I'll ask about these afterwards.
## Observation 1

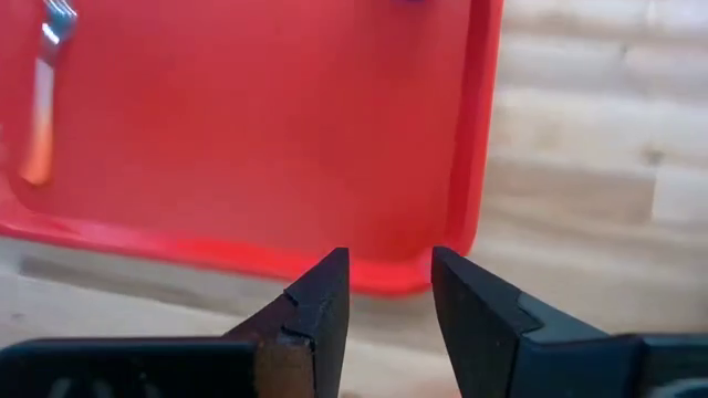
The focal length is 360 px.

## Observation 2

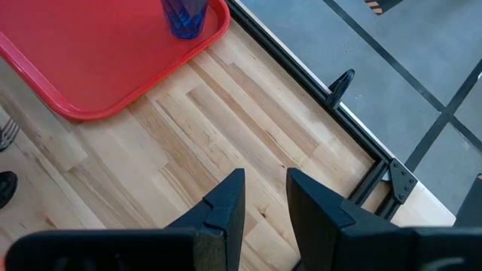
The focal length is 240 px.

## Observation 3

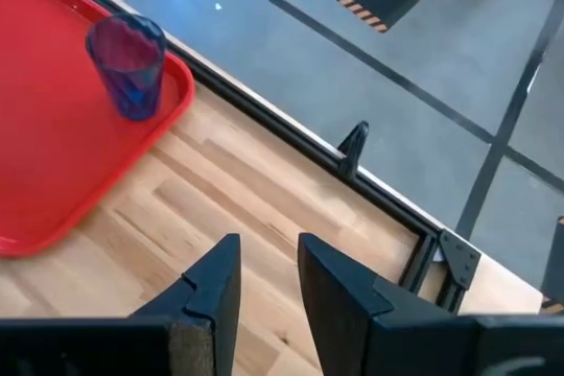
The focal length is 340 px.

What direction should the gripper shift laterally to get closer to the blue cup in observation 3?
Left.

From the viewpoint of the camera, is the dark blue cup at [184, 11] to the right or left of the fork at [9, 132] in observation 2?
Right.

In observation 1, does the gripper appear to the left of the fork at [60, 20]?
No.

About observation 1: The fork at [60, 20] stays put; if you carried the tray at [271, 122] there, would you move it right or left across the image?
Left.

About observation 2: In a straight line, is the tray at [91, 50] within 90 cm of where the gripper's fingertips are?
Yes.

